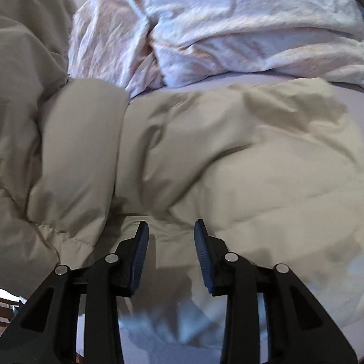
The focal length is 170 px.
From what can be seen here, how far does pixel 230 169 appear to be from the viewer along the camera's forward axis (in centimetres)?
11.9

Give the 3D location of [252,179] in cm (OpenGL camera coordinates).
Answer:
(4.9, 0.2, -11.3)

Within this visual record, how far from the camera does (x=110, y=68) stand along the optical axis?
0.288 metres

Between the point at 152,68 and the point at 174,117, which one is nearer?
the point at 174,117

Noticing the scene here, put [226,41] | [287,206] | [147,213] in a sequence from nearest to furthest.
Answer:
[287,206] < [147,213] < [226,41]

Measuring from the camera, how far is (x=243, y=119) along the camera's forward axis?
12.1 cm

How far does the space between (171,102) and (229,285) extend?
0.432 feet

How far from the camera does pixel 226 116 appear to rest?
0.118m

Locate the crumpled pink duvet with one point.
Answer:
(243, 39)

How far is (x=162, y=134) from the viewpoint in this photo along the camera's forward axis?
0.407 feet

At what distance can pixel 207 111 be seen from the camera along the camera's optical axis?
122mm

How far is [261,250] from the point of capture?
9.8 cm

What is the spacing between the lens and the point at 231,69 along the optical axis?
257mm

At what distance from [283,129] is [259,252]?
10.8 centimetres

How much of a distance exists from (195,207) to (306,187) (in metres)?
0.087

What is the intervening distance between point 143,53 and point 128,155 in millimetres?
284

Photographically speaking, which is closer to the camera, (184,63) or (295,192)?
(295,192)

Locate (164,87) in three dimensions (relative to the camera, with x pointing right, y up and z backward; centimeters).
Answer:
(-3.2, 19.0, -31.0)
